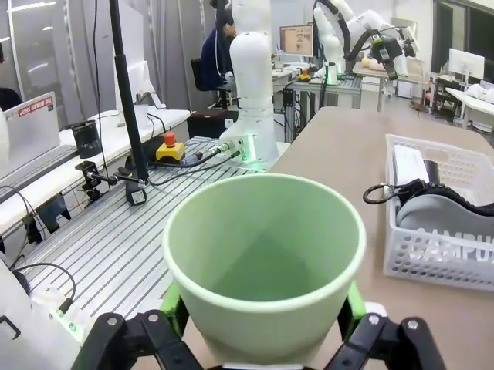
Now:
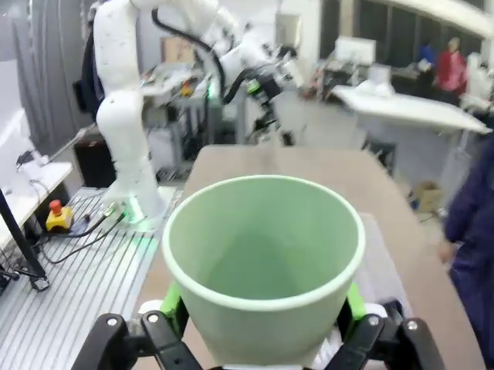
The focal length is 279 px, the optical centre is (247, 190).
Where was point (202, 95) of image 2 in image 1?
[321, 81]
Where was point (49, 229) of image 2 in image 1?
[158, 158]
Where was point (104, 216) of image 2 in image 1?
[218, 149]
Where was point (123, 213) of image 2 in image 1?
[239, 151]
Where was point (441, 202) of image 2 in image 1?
out of view
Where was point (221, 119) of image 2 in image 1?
hidden
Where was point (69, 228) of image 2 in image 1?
[180, 160]
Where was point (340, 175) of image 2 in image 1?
[454, 143]
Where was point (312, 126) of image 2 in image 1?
hidden
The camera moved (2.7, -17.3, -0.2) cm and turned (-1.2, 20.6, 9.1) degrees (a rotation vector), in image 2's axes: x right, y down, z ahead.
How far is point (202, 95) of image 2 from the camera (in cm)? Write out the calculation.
Match in image 1: (321, 81)
Lens distortion: too large to triangulate
Estimated depth: about 194.5 cm
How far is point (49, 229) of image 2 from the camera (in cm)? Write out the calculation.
Match in image 1: (158, 158)
Lens distortion: too large to triangulate
Estimated depth: about 71.8 cm
